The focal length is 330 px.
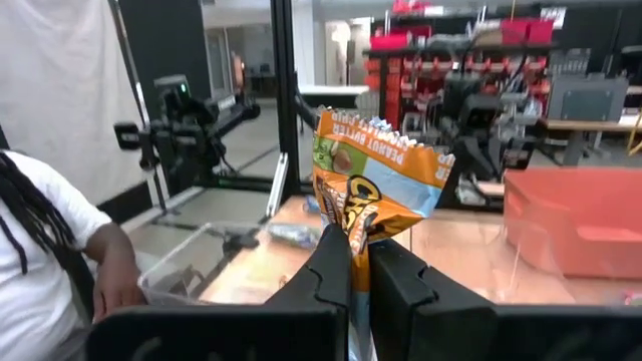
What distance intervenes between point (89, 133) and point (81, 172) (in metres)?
0.255

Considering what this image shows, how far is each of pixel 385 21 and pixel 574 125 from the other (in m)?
2.437

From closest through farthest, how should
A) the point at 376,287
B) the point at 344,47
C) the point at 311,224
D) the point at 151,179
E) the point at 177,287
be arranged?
the point at 376,287
the point at 177,287
the point at 311,224
the point at 151,179
the point at 344,47

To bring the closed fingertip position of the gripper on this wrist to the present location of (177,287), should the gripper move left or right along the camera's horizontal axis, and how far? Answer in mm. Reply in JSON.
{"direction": "left", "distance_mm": 201}

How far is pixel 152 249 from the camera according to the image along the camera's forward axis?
7.256ft

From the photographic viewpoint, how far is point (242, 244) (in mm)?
594

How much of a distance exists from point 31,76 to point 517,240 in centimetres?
233.3

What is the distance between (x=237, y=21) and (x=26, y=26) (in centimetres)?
293.3

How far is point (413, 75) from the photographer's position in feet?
7.030

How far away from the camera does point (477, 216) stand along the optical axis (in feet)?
2.184

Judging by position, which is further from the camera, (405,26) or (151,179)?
(405,26)

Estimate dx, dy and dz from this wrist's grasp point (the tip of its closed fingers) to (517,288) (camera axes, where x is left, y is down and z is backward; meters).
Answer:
(-0.266, 0.133, -0.351)

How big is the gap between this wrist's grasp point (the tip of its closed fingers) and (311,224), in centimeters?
55.8

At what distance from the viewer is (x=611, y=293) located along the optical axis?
44.4 centimetres

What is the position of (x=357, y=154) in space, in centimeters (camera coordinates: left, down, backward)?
(-1.1, -0.8, -10.2)

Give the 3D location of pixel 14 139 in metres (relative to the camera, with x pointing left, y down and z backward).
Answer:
(1.614, -0.220, -1.699)

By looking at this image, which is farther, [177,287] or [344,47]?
[344,47]

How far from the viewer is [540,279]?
475mm

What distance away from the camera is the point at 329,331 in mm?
36

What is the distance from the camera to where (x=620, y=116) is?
1771 millimetres

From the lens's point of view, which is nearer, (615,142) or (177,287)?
(177,287)

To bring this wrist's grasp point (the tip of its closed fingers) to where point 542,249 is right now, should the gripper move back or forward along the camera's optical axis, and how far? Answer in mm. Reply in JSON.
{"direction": "forward", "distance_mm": 338}

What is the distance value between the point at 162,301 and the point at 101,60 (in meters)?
2.300

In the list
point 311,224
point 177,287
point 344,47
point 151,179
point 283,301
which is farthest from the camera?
point 344,47

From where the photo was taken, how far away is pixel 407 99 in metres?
2.244

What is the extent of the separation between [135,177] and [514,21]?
8.936 feet

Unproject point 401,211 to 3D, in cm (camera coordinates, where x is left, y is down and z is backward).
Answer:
(-2.2, 0.8, -9.2)
